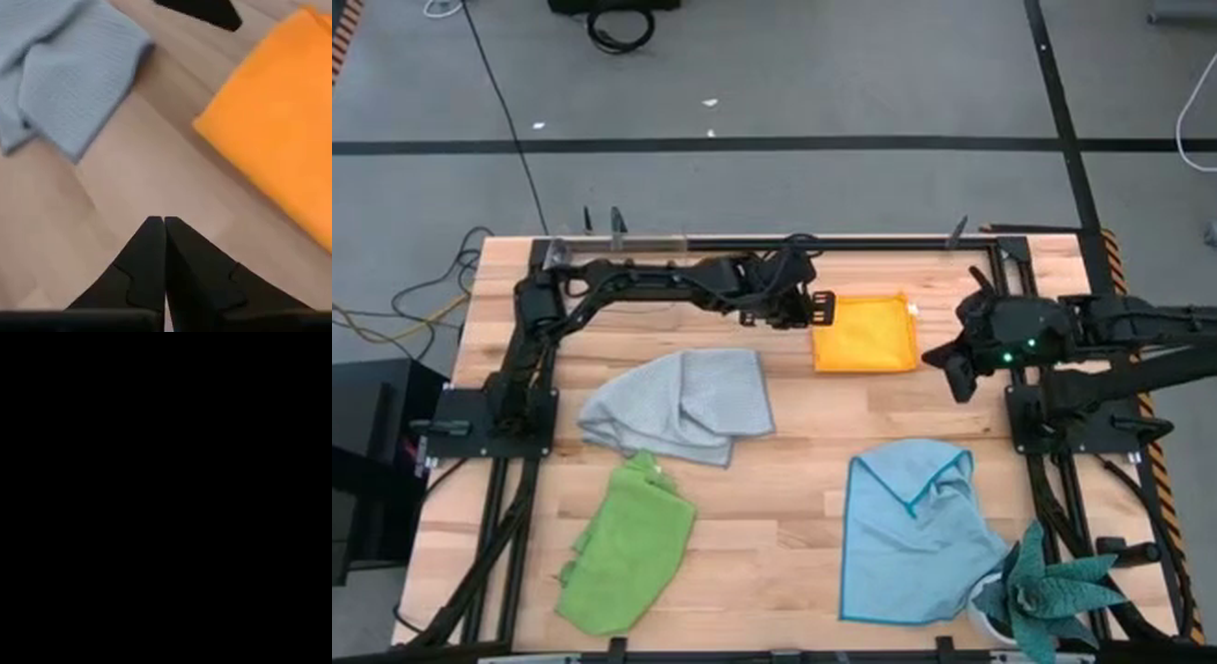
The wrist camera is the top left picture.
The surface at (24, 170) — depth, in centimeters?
42.2
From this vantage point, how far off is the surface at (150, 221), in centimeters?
10.3
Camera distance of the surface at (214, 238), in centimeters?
31.8
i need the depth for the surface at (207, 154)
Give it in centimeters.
35.0
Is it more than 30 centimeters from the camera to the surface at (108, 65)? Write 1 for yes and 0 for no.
1
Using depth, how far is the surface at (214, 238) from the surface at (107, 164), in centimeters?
13.6
